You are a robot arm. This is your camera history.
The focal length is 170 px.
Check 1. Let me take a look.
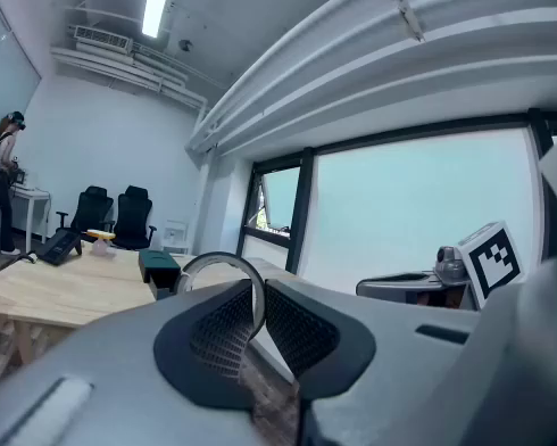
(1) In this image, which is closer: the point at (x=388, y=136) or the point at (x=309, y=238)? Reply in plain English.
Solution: It's the point at (x=388, y=136).
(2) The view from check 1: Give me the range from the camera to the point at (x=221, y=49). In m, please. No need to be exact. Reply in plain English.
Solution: Somewhere near 1.6 m.
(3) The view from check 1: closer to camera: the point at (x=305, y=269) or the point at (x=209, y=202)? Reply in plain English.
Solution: The point at (x=305, y=269), by the look of it.
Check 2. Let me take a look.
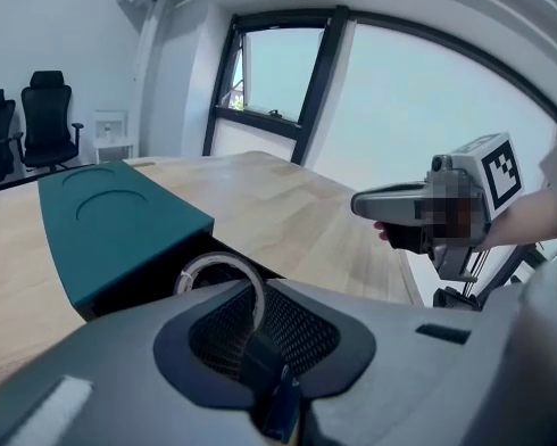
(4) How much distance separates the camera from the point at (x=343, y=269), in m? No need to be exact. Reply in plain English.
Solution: Approximately 0.3 m.
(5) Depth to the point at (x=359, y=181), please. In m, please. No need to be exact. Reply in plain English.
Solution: Estimated at 1.1 m.
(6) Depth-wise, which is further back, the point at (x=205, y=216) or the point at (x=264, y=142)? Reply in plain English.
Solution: Looks like the point at (x=264, y=142).
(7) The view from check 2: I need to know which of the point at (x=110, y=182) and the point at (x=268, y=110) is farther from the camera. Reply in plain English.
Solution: I'd go with the point at (x=268, y=110).
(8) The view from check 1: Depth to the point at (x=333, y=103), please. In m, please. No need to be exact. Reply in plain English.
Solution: That's 1.0 m.
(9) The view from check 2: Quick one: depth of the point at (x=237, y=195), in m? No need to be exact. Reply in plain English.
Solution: 0.4 m, roughly.
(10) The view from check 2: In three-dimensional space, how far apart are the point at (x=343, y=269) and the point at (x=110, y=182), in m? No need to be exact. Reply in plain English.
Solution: About 0.4 m, straight-line.
